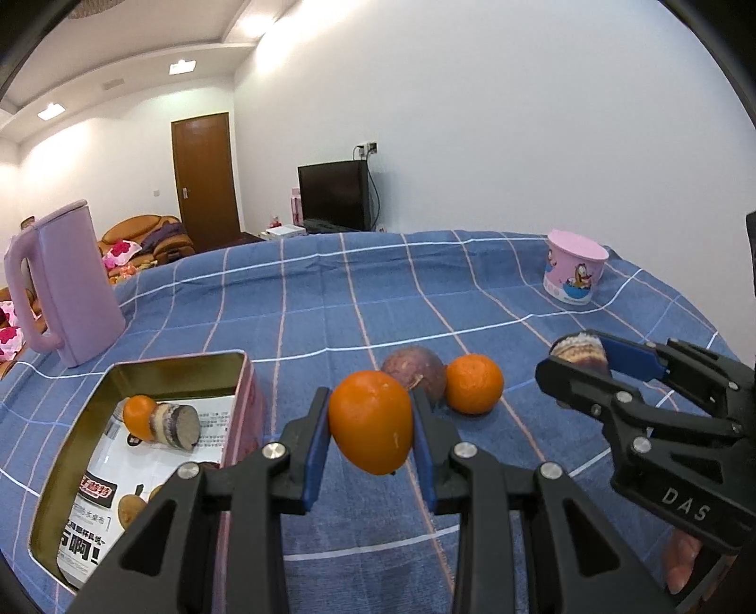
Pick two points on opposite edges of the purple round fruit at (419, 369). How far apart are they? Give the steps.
Physical size ≈ 4.3 cm
Edge pixels: (391, 353), (445, 385)
Apparent size = √((445 - 391)² + (385 - 353)²) = 63 px
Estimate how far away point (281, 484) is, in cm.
6.7
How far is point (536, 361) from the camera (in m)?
0.239
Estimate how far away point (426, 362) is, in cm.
18.5
